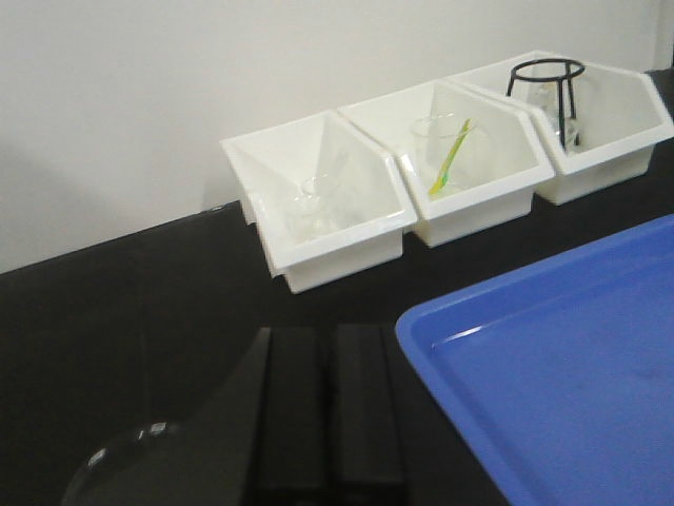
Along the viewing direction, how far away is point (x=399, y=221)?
about 0.523 meters
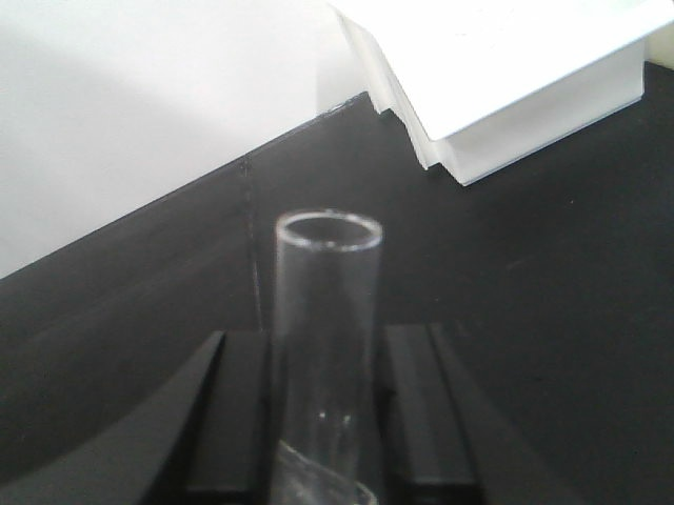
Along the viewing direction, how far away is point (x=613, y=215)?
about 0.275 meters
